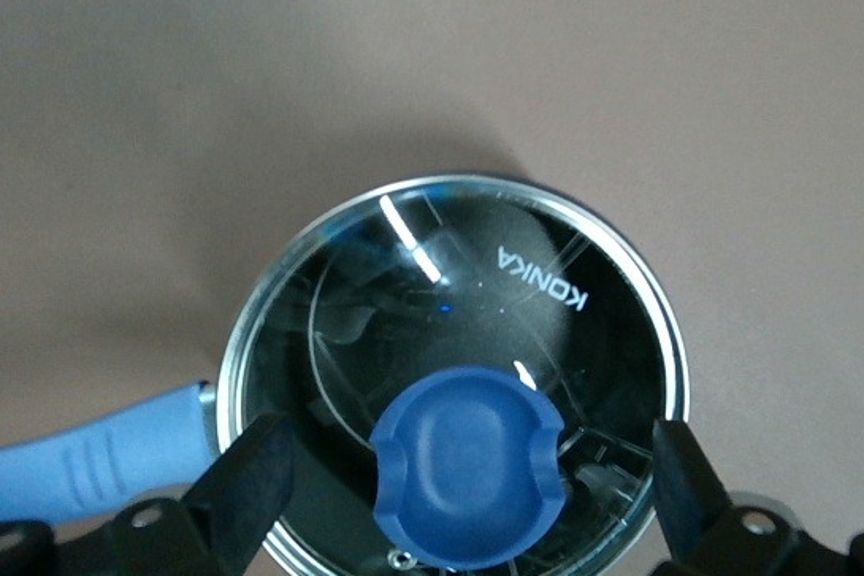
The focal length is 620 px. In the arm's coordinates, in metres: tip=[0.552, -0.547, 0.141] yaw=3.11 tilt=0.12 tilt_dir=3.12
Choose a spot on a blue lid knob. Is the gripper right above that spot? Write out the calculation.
Blue lid knob: at (470, 491)
Where the gripper would land: (470, 425)
Error right in the image: about 0.000 m
Error up in the image: about -0.018 m
Image right, in the arm's axes = (cos(yaw), sin(yaw)) = (cos(3.11), sin(3.11)) = (-1.000, 0.032)
Image up, in the arm's axes = (-sin(yaw), cos(yaw)) = (-0.032, -1.000)
Move = error right * image right + error up * image up = 0.000 * (-1.000, 0.032) + (-0.018) * (-0.032, -1.000) = (0.001, 0.018) m
New position = tip + move = (0.552, -0.547) + (0.001, 0.018) = (0.553, -0.529) m
Length of the move = sqrt(0.001^2 + 0.018^2) = 0.018 m
Lined up (within 0.02 m)? 0.018 < 0.02, so yes
